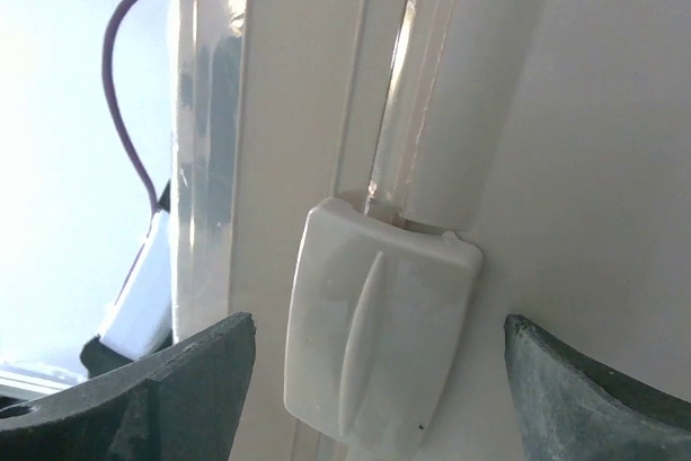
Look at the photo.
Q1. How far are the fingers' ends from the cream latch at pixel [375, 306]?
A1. 1.5 cm.

